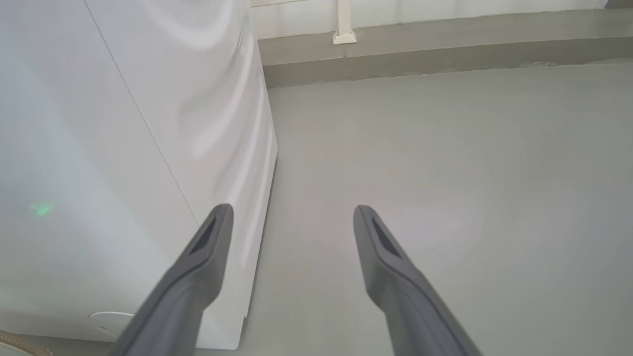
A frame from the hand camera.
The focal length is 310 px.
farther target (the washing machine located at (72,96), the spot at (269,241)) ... the spot at (269,241)
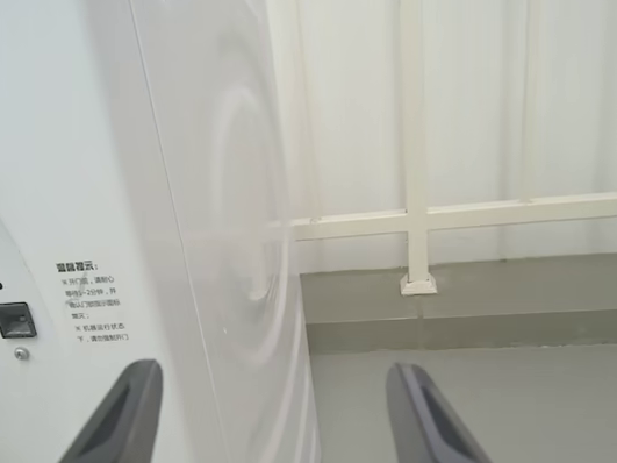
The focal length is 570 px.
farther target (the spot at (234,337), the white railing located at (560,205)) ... the white railing located at (560,205)
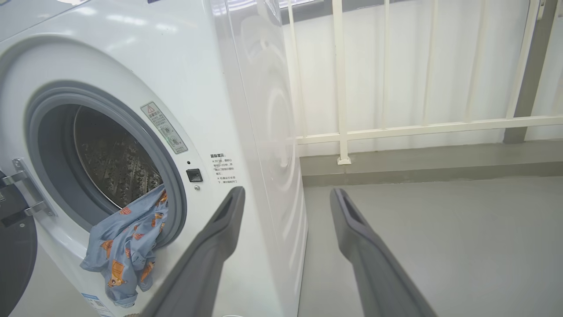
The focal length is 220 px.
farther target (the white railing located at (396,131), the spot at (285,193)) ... the white railing located at (396,131)
